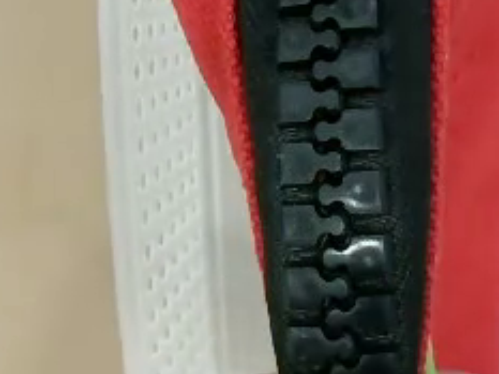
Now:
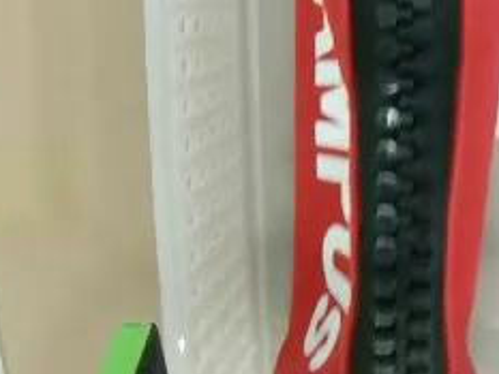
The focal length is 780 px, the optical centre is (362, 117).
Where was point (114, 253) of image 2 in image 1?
[81, 243]
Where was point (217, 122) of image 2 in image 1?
[172, 120]
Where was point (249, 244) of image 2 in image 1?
[207, 235]
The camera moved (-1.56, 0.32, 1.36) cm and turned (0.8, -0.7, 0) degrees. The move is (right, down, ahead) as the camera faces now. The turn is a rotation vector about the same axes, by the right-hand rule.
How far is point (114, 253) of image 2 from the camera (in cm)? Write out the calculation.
Same point in image 1: (81, 243)
Lens distortion: too large to triangulate
Depth by eye ≈ 30.5 cm
